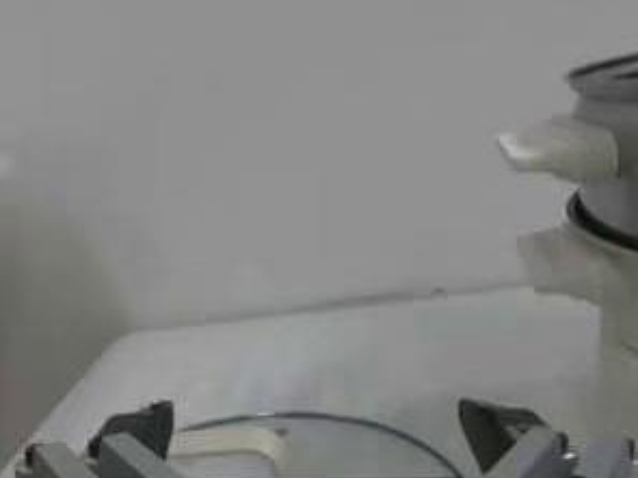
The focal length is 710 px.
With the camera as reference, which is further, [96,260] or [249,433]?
[96,260]

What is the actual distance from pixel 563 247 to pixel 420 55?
1.170 feet

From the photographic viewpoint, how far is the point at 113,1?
2.215 ft

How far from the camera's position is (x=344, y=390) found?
55.1cm

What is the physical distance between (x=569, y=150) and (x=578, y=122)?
2.3 cm

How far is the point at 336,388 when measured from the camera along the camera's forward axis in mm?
552

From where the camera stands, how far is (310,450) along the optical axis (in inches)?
18.41

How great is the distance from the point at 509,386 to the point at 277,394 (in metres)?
0.174

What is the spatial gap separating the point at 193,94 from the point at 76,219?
0.183 m

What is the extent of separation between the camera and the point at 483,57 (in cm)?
66.8

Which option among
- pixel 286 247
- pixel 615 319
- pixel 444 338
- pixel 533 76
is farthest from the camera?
pixel 286 247

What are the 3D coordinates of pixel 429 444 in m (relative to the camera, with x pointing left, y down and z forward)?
(-0.070, 0.132, 0.460)

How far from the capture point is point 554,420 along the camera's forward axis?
46.8 centimetres

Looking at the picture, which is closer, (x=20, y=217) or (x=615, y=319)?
(x=615, y=319)

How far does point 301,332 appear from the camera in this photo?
0.678 metres

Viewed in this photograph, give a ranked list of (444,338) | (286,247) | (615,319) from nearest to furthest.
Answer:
1. (615,319)
2. (444,338)
3. (286,247)

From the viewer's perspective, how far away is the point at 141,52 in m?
0.686

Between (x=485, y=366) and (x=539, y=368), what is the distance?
0.040m

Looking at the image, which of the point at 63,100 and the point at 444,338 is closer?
the point at 444,338

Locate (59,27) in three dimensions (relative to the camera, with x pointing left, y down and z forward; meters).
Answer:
(0.255, -0.208, 0.684)

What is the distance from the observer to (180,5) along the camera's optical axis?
67.2 centimetres

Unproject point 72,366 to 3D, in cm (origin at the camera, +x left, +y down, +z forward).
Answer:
(27.6, 14.2, 77.6)

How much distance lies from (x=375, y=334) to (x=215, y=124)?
256 millimetres
